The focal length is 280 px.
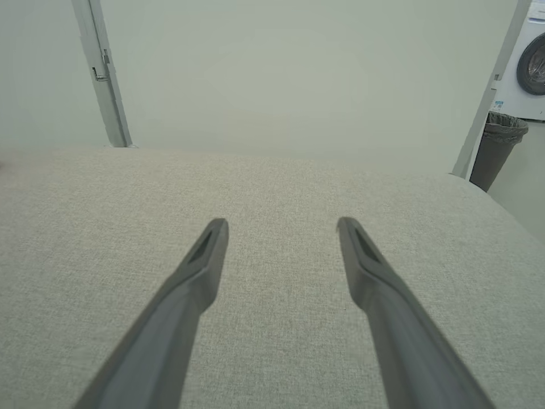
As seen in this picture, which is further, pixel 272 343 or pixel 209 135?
pixel 209 135

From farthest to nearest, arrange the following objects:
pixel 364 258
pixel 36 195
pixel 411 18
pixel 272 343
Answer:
pixel 411 18
pixel 36 195
pixel 272 343
pixel 364 258

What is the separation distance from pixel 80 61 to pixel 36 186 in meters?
0.52

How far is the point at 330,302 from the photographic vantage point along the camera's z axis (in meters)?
0.23

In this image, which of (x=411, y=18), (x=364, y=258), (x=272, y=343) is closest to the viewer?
(x=364, y=258)

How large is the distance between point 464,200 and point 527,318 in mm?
183

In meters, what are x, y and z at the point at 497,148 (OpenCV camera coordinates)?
(0.817, -0.203, 0.995)

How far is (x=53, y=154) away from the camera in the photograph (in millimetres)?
447

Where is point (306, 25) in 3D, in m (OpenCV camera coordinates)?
(0.075, -0.386, 0.600)

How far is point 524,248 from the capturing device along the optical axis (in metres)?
0.30

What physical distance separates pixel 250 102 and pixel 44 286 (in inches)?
23.31

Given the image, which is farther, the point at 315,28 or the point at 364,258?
the point at 315,28

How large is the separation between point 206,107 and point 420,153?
565 mm

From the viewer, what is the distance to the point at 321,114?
0.70 metres

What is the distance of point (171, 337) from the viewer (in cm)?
6.4

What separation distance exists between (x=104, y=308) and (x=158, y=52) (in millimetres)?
648

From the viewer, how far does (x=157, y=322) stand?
0.07 m

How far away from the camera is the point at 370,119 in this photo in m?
0.69

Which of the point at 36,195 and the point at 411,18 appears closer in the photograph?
the point at 36,195

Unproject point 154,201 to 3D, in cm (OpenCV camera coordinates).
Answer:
(-13.5, -0.3, 32.3)

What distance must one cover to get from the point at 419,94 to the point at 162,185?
610 millimetres

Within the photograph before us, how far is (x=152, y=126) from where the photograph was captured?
772 mm

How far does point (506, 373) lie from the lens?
188 millimetres
